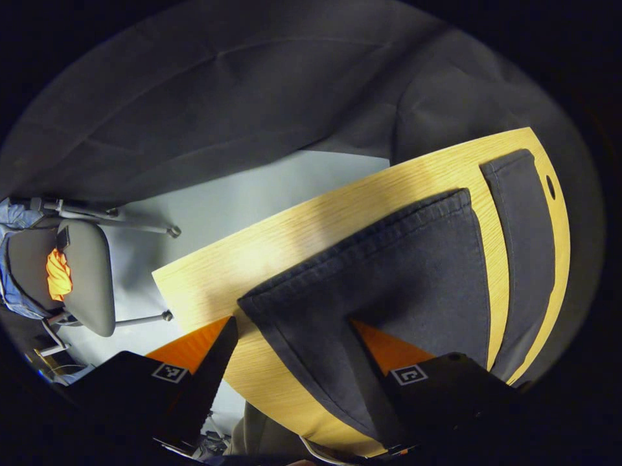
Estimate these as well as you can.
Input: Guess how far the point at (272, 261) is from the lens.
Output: 5.1 in
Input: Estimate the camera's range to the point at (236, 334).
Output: 5.0 in
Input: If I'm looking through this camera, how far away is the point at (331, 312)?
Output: 5.0 in
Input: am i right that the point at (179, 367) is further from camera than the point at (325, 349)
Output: no
